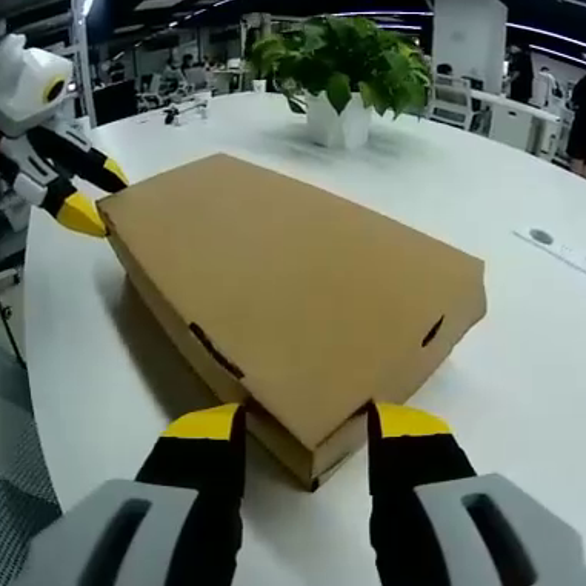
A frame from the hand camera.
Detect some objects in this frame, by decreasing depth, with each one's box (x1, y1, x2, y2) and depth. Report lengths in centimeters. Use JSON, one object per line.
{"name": "gray mesh chair", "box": [185, 66, 208, 91], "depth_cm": 521.3}
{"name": "gray mesh chair", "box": [429, 75, 471, 131], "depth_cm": 267.1}
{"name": "black monitor", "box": [94, 80, 137, 125], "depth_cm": 206.9}
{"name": "green potted plant", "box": [249, 17, 431, 148], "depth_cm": 51.9}

